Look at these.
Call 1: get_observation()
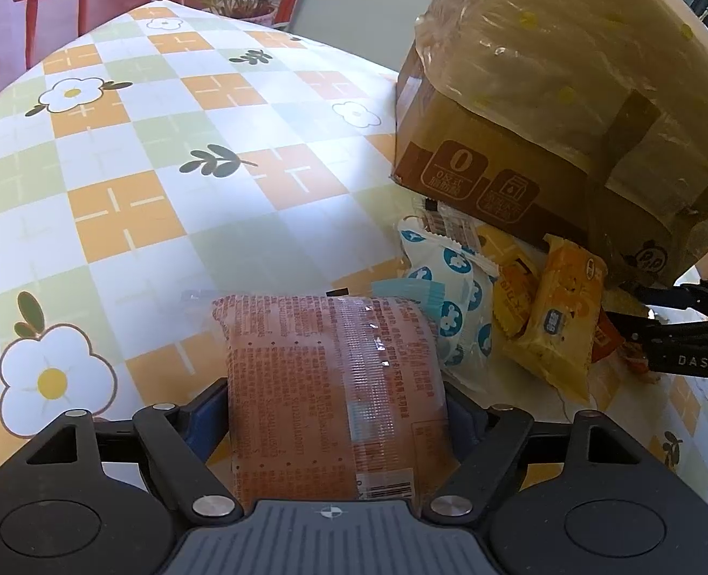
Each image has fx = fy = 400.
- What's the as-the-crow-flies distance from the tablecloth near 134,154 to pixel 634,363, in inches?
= 15.4
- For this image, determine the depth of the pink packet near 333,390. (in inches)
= 4.9
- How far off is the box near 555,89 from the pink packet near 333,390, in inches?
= 8.2
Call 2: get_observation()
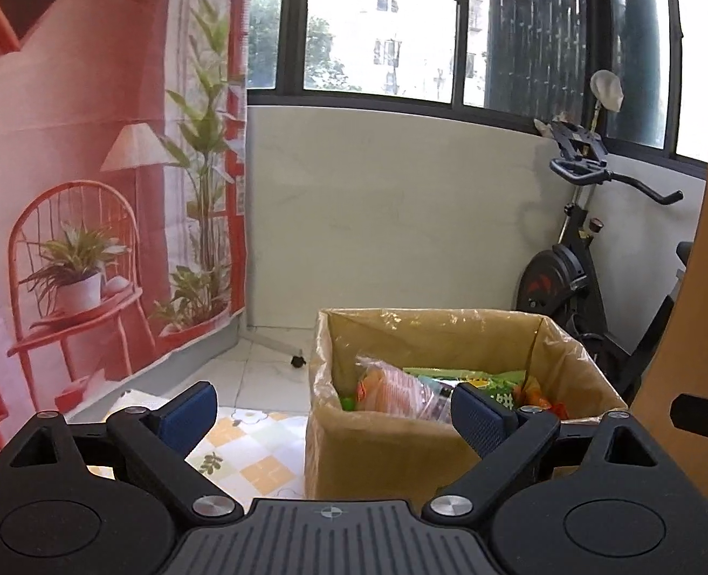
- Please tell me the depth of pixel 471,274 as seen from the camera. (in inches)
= 71.0
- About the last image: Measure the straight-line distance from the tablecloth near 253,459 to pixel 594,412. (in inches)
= 17.0
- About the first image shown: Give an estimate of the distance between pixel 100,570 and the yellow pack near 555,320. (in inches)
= 8.8
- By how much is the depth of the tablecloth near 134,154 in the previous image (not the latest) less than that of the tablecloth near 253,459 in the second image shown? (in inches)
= 11.5
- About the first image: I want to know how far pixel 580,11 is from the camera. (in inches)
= 6.1
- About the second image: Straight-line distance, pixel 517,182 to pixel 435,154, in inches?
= 15.7
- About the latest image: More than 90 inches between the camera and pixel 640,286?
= No.
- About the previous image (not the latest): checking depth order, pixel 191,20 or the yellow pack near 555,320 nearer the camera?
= yellow pack near 555,320
